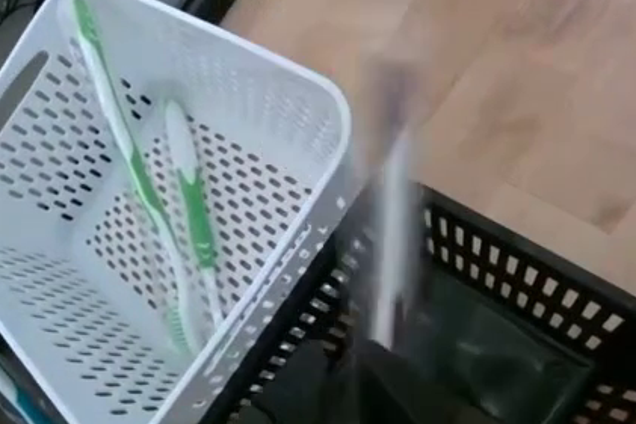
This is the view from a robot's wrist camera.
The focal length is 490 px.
### Which vertical line of a 3x3 composition grid lies farther from the black basket seen at 567,305: right or left?
Left.

### In a left-right mirrored copy of this photo, which side shows the white basket seen at 37,222, right or left?
Right.

